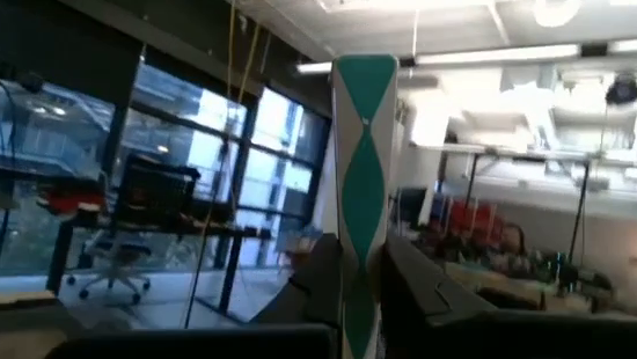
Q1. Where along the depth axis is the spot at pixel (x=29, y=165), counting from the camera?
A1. Somewhere near 3.062 m.

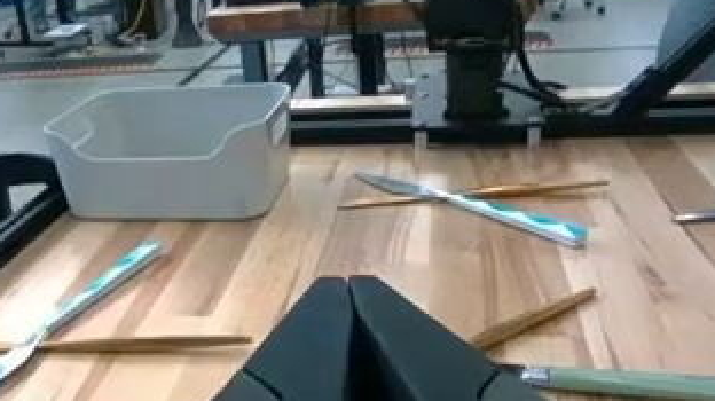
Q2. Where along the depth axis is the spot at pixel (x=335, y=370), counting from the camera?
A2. Somewhere near 0.074 m.

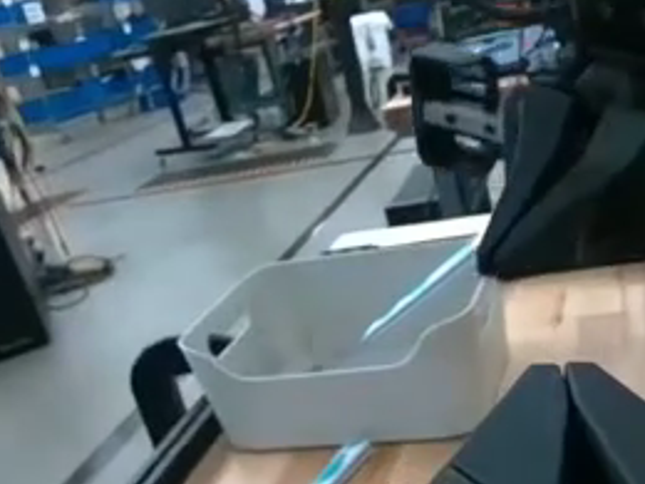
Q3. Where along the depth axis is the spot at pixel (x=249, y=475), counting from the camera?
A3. Somewhere near 0.521 m.

